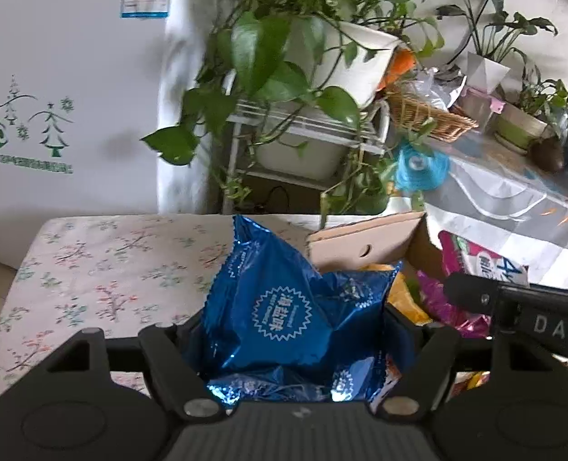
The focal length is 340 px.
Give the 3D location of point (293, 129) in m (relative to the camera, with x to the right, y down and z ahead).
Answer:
(0.012, -0.132, 0.428)

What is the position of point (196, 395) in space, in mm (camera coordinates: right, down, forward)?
(-19, 35, 64)

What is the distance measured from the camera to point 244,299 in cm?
12.1

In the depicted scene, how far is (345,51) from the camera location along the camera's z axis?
335mm

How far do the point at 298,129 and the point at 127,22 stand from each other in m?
0.262

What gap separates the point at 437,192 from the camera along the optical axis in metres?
0.554

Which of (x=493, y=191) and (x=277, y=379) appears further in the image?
(x=493, y=191)

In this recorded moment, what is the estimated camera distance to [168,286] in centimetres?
37.5

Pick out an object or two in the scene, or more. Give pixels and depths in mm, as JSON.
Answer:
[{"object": "floral tabletop", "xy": [92, 268], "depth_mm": 369}, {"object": "worktop", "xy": [115, 259], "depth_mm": 391}, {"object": "blue foil snack bag", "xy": [280, 309], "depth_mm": 120}]

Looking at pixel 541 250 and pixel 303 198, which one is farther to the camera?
pixel 303 198

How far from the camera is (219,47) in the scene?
33.3 centimetres

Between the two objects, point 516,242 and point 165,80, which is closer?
point 165,80

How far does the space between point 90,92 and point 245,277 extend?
1.299 ft

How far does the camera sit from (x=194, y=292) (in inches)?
14.74

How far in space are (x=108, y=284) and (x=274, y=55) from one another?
0.312 metres

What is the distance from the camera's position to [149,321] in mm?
327

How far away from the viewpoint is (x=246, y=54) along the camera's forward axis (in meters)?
0.306
